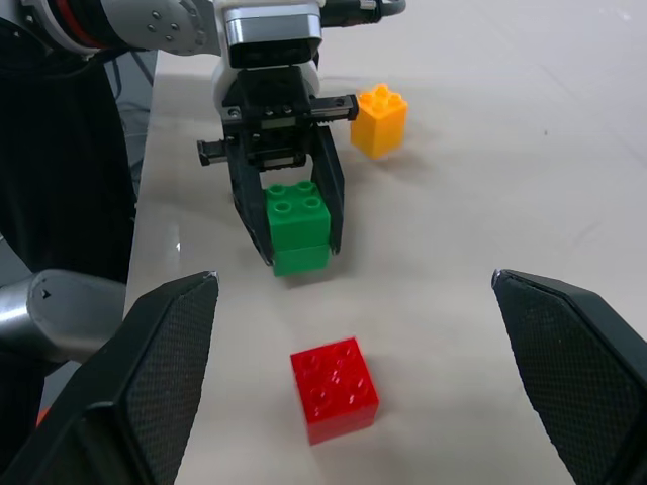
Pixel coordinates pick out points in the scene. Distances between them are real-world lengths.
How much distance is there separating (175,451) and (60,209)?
2.573 feet

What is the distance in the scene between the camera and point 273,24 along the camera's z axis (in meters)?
0.17

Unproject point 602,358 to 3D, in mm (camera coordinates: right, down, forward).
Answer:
(47, 19, 64)

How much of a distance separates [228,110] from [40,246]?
2.329 feet

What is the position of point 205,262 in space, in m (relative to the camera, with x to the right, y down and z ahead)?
(-0.067, 0.012, 0.239)

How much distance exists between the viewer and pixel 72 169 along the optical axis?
0.69 m

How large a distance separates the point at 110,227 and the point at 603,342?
87.1 centimetres

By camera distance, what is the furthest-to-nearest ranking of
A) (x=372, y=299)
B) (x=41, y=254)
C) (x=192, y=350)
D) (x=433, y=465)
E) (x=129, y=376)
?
(x=41, y=254), (x=372, y=299), (x=433, y=465), (x=192, y=350), (x=129, y=376)

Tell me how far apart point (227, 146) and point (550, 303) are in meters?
0.18

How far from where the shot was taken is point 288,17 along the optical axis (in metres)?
0.17

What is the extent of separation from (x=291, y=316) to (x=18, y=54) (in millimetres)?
260

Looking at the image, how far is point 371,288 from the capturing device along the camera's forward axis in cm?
22.7

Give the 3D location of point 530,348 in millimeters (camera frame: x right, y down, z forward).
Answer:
(46, 23, 85)

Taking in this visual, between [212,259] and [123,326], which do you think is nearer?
[123,326]

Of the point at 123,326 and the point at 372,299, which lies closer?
the point at 123,326

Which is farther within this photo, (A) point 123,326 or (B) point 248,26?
(B) point 248,26

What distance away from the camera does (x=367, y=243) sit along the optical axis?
247 millimetres

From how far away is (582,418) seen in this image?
0.07 metres

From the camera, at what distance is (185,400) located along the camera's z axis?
0.248 feet

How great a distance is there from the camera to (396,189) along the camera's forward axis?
278mm

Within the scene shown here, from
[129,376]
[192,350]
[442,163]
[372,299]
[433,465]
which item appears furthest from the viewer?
[442,163]

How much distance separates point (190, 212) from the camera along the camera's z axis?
0.871 feet

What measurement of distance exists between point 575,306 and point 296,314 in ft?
0.52
